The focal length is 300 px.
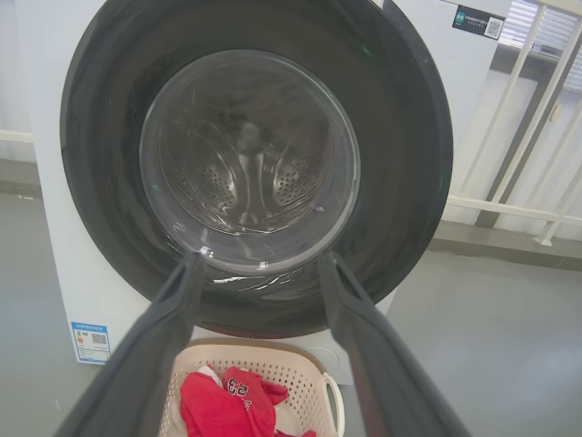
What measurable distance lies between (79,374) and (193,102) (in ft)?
1.970

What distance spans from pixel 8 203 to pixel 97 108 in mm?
1219

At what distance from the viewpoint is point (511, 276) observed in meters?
1.430

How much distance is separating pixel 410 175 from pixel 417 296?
854 millimetres

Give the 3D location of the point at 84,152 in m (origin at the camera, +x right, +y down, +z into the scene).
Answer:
(-0.270, -0.087, 0.364)

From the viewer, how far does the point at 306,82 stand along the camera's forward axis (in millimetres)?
394

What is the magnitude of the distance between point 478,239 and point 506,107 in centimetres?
65.5

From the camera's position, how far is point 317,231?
489 millimetres

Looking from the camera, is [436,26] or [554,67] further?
[554,67]

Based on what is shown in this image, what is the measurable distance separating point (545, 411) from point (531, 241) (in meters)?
1.246

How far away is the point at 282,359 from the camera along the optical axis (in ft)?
1.867

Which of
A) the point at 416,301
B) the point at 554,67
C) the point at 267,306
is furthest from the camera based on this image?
the point at 554,67

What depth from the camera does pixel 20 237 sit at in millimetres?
925

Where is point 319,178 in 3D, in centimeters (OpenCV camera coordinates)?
(4.4, -6.1, 47.3)

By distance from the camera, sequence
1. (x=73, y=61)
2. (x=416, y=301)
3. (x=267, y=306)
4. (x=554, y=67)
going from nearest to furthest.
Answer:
(x=73, y=61)
(x=267, y=306)
(x=416, y=301)
(x=554, y=67)

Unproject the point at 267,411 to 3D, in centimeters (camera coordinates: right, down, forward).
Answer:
(-3.7, 31.8, 46.4)

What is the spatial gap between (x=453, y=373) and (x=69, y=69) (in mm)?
1029

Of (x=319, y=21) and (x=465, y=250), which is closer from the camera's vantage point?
(x=319, y=21)

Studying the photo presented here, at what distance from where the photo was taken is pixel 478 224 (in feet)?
5.941

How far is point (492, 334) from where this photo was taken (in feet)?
3.260

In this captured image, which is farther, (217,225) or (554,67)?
(554,67)

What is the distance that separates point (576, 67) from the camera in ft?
4.719

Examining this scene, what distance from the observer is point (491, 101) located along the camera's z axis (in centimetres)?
145.5
